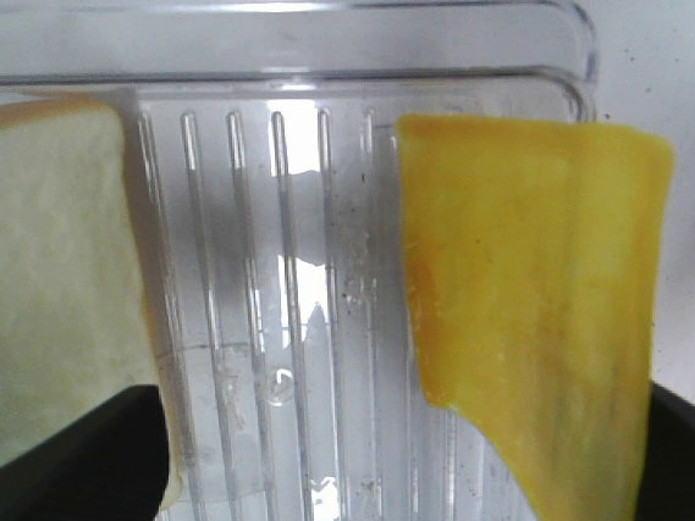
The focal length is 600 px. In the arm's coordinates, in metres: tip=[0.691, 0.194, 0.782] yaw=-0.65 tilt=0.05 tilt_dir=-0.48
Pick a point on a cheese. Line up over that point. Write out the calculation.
Cheese: at (538, 330)
Spot straight below the gripper: (376, 317)
Error right in the picture ≈ 0.027 m
Error up in the picture ≈ 0.022 m (as if seen from straight overhead; perspective puts the point's pixel below the landing spot)
Picture right, in the arm's axes = (cos(yaw), sin(yaw)) = (cos(-0.65), sin(-0.65)) = (0.796, -0.605)
Picture up, in the arm's axes = (-sin(yaw), cos(yaw)) = (0.605, 0.796)
Move = error right * picture right + error up * picture up = 0.027 * (0.796, -0.605) + 0.022 * (0.605, 0.796) = (0.035, 0.001) m
Goal = tip + move = (0.691, 0.194) + (0.035, 0.001) = (0.726, 0.195) m
Length of the move = sqrt(0.035^2 + 0.001^2) = 0.035 m
Lined up already (within 0.02 m)? 0.035 >= 0.02, so no
